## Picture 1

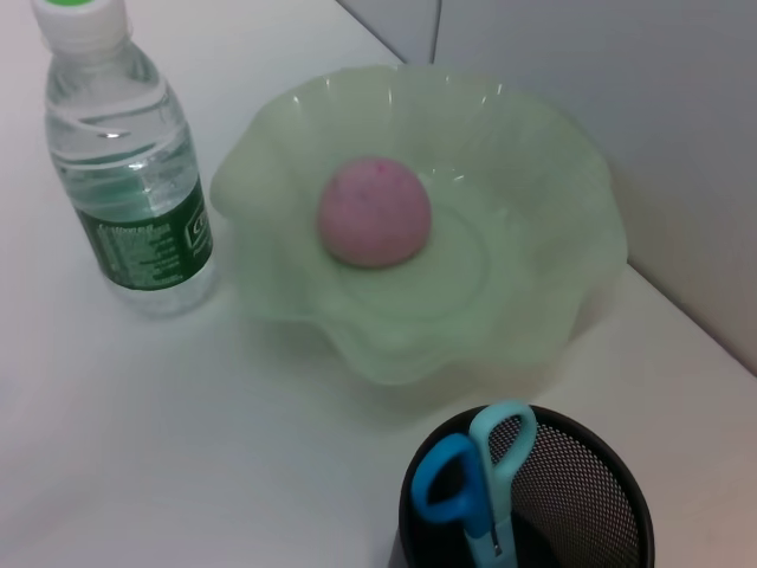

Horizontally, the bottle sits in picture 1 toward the left.
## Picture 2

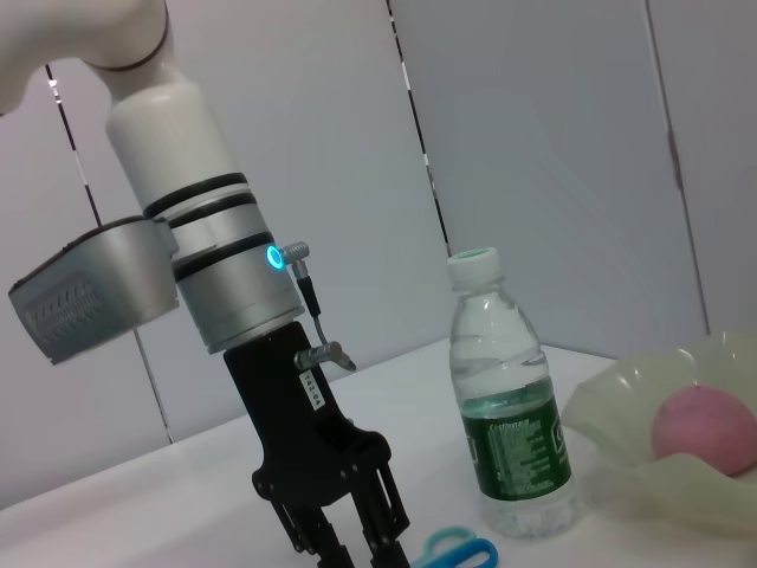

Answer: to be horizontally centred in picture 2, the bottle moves left.
